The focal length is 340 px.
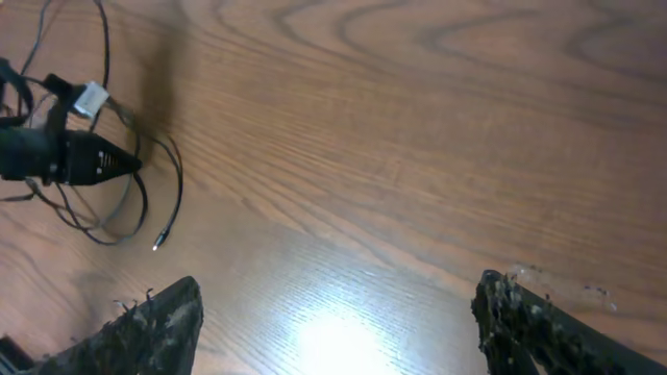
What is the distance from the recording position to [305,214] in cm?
39.8

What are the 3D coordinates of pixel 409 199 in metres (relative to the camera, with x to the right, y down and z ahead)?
(0.082, 0.014, 0.354)

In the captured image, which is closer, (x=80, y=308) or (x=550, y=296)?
(x=550, y=296)

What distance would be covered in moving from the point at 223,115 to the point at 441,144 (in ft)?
0.942

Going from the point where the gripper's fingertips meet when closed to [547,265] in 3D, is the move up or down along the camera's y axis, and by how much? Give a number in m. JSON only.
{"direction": "down", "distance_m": 0.036}

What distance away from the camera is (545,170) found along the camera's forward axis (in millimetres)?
309

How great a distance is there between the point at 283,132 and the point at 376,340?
0.851ft

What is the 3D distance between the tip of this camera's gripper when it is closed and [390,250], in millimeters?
271

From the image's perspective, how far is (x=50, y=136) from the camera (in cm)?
38.6

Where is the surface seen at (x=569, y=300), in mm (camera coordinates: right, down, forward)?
(209, 100, 292)

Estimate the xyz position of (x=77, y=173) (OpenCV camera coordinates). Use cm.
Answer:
(-29.8, -1.5, 39.5)

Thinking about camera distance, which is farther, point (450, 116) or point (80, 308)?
point (80, 308)

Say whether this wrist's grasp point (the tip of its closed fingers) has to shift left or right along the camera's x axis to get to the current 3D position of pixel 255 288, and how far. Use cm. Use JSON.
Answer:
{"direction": "left", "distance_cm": 9.1}

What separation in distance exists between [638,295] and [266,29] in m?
0.480

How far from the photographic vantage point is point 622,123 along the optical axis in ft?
0.952

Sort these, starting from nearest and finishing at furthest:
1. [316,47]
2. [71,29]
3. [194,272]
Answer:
1. [316,47]
2. [194,272]
3. [71,29]

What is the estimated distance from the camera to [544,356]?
0.071 m

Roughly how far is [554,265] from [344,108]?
26.1 centimetres

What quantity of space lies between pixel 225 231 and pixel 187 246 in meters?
0.068

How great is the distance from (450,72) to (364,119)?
102mm

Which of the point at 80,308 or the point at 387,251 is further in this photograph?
the point at 80,308

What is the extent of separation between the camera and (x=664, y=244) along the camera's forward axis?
272mm

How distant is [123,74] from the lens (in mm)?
547

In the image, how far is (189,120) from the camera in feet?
1.582

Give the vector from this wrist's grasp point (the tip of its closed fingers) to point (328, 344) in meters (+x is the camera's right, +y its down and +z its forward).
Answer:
(-0.002, 0.140, 0.277)

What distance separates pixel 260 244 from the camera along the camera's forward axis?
41.8cm

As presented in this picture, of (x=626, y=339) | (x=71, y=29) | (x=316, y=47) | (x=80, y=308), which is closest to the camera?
(x=626, y=339)
